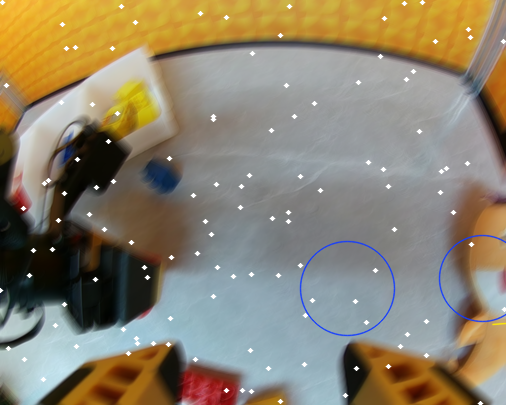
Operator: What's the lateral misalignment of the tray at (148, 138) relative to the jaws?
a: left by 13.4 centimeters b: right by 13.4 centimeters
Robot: a
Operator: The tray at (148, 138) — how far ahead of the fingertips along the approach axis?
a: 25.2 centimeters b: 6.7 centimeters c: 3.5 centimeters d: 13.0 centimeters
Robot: a
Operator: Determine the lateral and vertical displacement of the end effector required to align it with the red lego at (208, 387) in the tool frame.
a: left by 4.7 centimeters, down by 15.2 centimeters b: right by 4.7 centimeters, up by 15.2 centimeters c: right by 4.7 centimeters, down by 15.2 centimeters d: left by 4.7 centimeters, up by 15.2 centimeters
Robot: a
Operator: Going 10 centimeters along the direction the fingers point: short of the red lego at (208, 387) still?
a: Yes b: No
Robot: b
